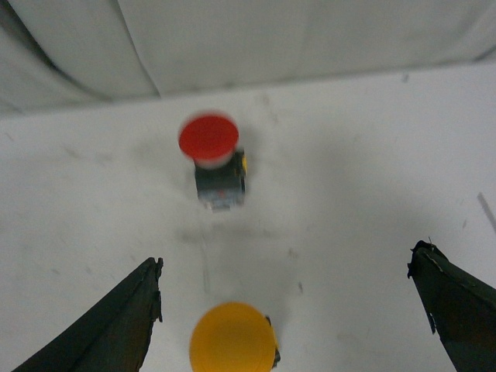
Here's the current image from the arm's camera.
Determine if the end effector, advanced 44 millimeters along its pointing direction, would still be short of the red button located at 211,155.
yes
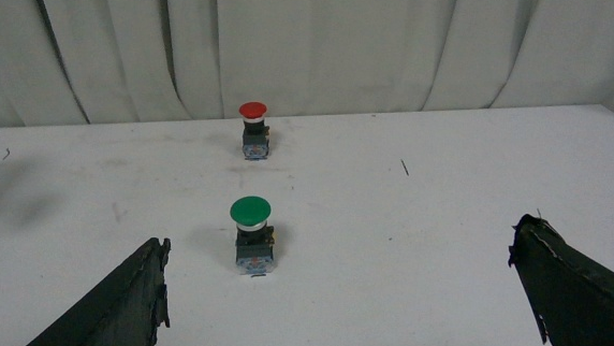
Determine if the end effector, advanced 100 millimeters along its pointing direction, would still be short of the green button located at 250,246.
yes
